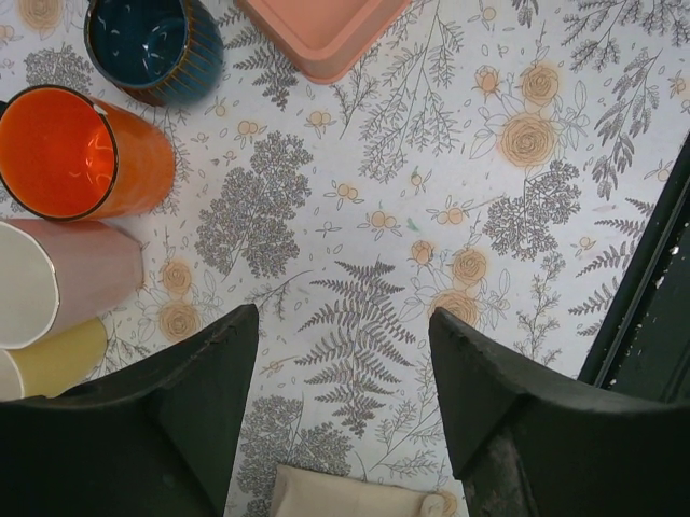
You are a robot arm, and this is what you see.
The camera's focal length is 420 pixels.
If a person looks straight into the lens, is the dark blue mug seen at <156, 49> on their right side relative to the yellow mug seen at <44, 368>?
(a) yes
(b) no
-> (b) no
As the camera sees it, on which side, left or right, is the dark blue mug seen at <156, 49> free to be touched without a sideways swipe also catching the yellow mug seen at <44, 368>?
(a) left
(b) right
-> (b) right
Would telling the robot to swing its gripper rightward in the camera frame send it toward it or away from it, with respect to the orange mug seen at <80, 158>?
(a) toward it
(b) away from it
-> (b) away from it
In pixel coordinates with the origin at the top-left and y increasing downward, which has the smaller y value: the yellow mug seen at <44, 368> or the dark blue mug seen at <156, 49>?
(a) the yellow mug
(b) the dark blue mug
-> (b) the dark blue mug
